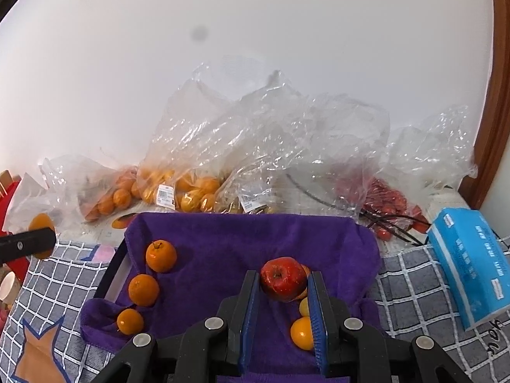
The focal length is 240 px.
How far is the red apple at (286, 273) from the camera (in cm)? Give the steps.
Physical size ≈ 2.2 cm
Opposite edges: (271, 297), (295, 260)
Size in pixels = √((295 − 271)² + (297 − 260)²) = 44 px
Depth = focal length × physical size / size in pixels = 240 × 2.2 / 44 = 12.0 cm
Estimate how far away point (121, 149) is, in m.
0.422
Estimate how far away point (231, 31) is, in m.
0.290
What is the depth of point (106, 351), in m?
0.197
